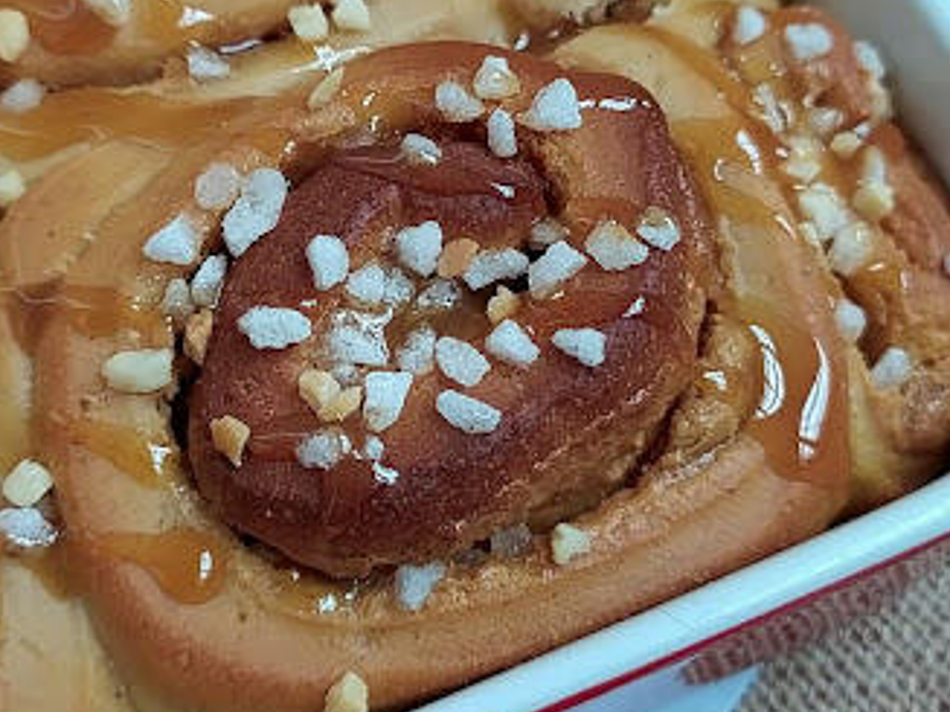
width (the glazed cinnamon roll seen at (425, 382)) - 85 mm
